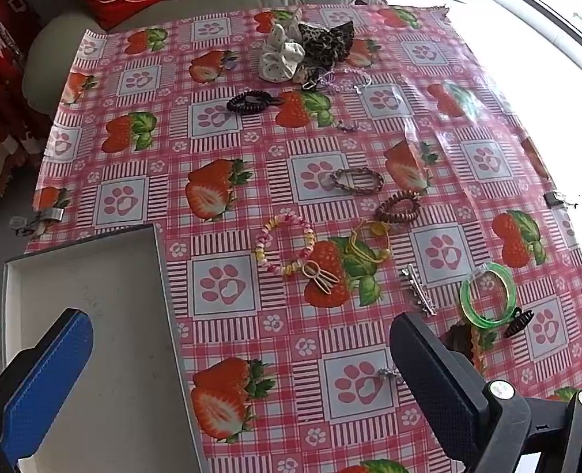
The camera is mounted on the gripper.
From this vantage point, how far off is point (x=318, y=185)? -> approx. 16.9 inches
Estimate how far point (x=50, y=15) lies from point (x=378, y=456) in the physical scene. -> approx. 77.7 inches
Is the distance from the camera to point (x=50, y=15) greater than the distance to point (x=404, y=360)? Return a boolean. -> true
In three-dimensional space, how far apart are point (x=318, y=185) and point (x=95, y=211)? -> approx. 11.4 inches
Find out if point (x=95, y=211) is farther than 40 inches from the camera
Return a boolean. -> false
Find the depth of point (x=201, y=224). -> approx. 15.9 inches
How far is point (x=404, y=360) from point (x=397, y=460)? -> approx. 11.0 inches
